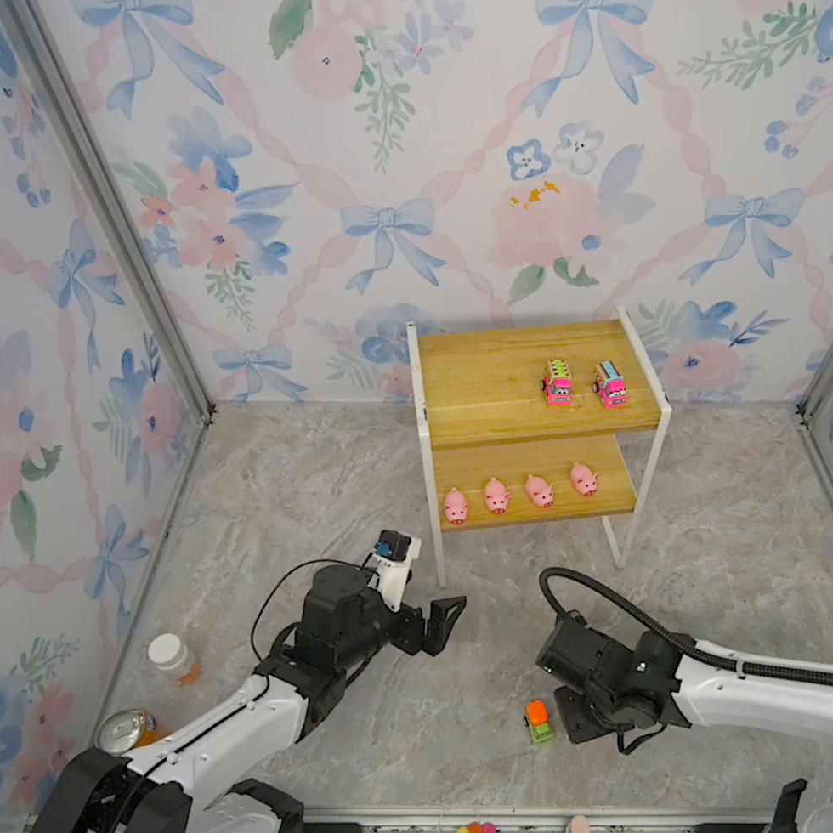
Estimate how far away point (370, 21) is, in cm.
77.8
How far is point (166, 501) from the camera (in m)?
1.151
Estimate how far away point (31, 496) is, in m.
0.774
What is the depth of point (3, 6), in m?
0.723
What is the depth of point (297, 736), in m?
0.618
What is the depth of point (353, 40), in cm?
79.2
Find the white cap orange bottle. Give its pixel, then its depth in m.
(167, 652), 0.838 m
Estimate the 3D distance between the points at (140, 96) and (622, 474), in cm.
82.4
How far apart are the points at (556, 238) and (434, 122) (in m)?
0.249
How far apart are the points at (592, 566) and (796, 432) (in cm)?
51.8
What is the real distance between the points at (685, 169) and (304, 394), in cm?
77.4
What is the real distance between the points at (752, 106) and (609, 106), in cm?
19.0
